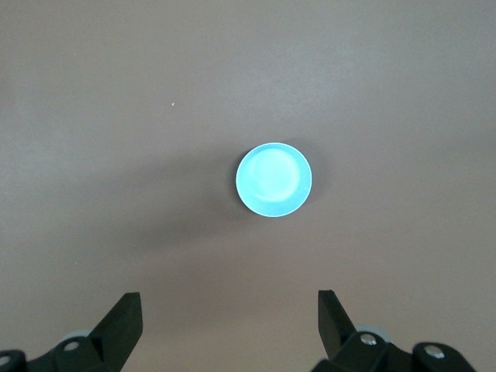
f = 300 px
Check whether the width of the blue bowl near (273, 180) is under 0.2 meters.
yes
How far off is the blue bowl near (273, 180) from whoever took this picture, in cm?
51.7 centimeters
